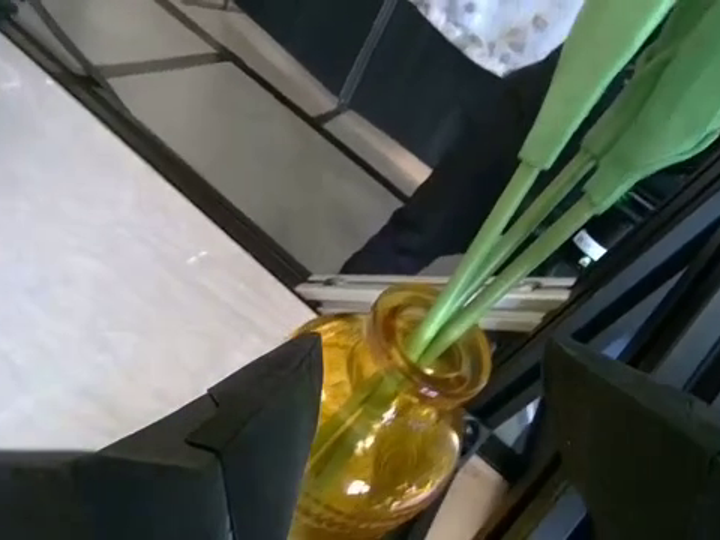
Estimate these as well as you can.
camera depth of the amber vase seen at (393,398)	11 cm
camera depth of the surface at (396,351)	12 cm
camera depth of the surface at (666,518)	6 cm
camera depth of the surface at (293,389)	8 cm
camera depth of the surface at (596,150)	9 cm
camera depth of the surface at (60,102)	30 cm
